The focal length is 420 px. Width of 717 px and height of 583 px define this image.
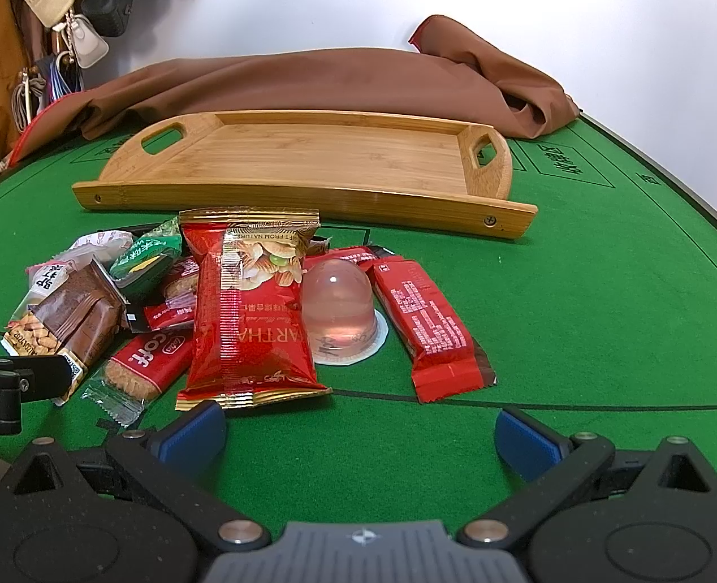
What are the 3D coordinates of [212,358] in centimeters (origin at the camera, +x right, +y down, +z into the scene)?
(-5.5, 2.5, 15.1)

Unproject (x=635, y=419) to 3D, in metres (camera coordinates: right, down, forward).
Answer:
(0.126, 0.057, 0.155)

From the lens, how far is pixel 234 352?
150 millimetres

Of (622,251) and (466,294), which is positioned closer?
(466,294)

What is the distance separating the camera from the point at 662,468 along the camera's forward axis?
0.208 ft

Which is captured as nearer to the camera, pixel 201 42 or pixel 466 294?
pixel 466 294

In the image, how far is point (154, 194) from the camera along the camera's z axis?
299 mm

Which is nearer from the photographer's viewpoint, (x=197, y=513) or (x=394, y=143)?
(x=197, y=513)

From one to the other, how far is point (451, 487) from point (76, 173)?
1.713ft

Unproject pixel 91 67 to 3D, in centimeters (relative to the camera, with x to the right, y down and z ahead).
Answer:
(-85.4, -73.1, 101.4)

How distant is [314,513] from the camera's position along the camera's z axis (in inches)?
5.00

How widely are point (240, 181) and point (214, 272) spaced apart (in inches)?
5.78

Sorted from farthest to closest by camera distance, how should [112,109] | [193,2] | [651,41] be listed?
1. [193,2]
2. [651,41]
3. [112,109]

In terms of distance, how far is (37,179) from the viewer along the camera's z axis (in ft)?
1.388

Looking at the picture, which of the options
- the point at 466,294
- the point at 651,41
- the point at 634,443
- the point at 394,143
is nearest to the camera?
the point at 634,443

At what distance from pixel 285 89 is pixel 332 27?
0.530 metres

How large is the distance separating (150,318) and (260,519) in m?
0.106

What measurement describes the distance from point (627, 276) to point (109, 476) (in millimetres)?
308

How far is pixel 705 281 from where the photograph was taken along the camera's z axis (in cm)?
25.6

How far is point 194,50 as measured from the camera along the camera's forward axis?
981mm

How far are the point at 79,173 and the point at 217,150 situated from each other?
0.191 meters

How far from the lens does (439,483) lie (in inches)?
5.38

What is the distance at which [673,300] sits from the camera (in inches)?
9.18
